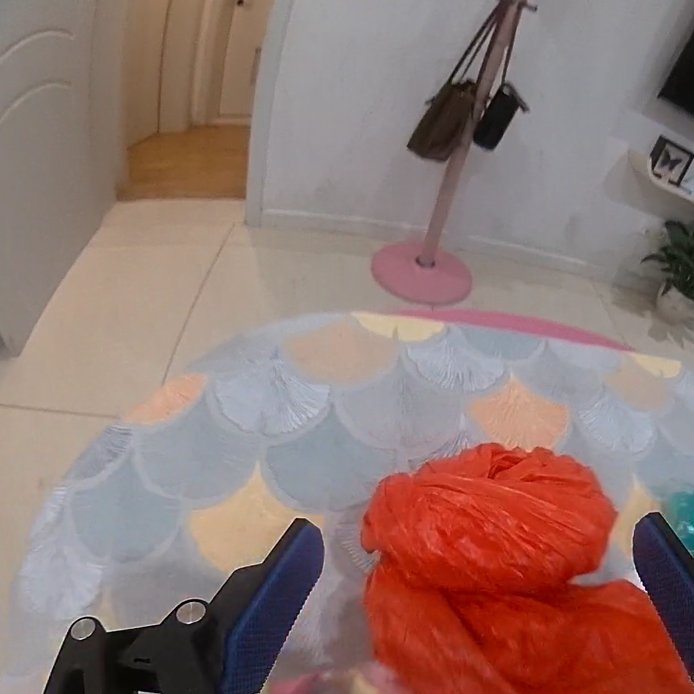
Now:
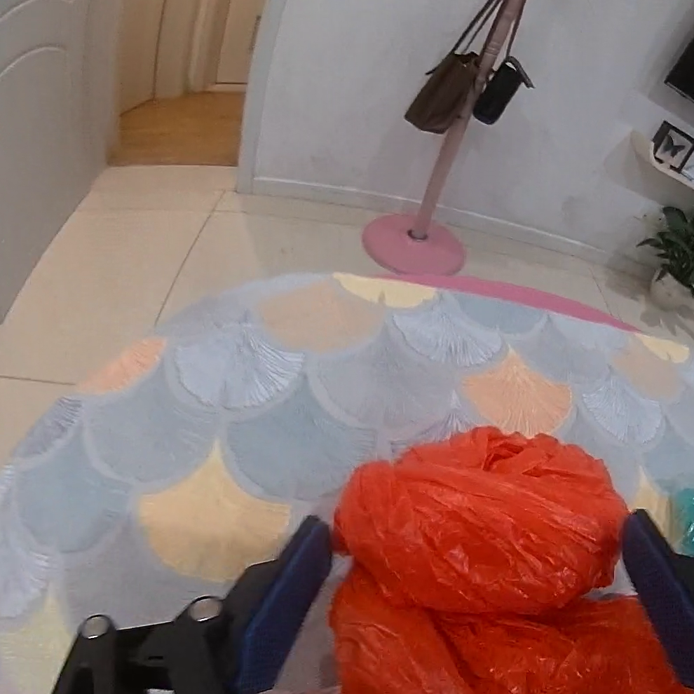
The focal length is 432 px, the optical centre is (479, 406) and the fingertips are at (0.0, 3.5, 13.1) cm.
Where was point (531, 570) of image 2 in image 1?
[524, 554]
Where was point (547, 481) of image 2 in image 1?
[540, 485]
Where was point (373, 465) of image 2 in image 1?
[396, 476]
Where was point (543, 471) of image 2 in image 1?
[537, 477]
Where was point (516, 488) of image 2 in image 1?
[513, 491]
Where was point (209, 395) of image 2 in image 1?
[248, 423]
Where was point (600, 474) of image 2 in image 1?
[587, 478]
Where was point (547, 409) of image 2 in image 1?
[545, 425]
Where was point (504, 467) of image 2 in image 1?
[505, 476]
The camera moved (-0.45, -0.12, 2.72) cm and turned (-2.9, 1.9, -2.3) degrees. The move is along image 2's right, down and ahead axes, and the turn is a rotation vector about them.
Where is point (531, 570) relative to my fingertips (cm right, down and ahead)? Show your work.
In image 1: (524, 554)
Lens distortion: small
With the camera's turn undone = (524, 554) rotated by (2.9, -1.9, 2.3) degrees = (504, 531)
Shift in y = 531 − 570 = -39 px
Pixels from centre = 531 − 406 = 125 px
Depth = (focal length × move down − pixels from centre × move ahead) ÷ shift = (432 × (-0.12) − 125 × 2.72) ÷ (-39) = (-51.84 − 340) ÷ (-39) = -391.84 ÷ (-39) = 10.0 cm
Right of the camera ≈ 1.3 cm
Down from the camera ≈ 4.1 cm
From the fingertips = (right, down, depth) − fingertips = (1.3, 4.1, 10.0) − (0.0, 3.5, 13.1) = (1.3, 0.6, -3.1) cm
Would the fingertips close on that exact spot? maybe
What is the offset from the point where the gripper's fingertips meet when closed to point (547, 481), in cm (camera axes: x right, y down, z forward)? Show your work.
In image 1: (540, 485)
Lens distortion: small
With the camera's turn undone = (540, 485) rotated by (2.9, -1.9, 2.3) degrees = (522, 464)
Shift in x = 522 − 547 = -25 px
Pixels from centre = 522 − 479 = 43 px
Depth = (focal length × move right − pixels from centre × move ahead) ÷ shift = (432 × (-0.45) − 43 × 2.72) ÷ (-25) = (-194.4 − 116.96) ÷ (-25) = -311.36 ÷ (-25) = 12.5 cm
Right of the camera = (x − centre x) × depth ÷ focal length = (547 − 479) × 12.5 ÷ 432 = 2.0 cm
Down from the camera = (y − centre y) × depth ÷ focal length = (481 − 406) × 12.5 ÷ 432 = 2.2 cm
From the fingertips = (right, down, depth) − fingertips = (2.0, 2.2, 12.5) − (0.0, 3.5, 13.1) = (2.0, -1.3, -0.6) cm
Would the fingertips close on that exact spot? maybe
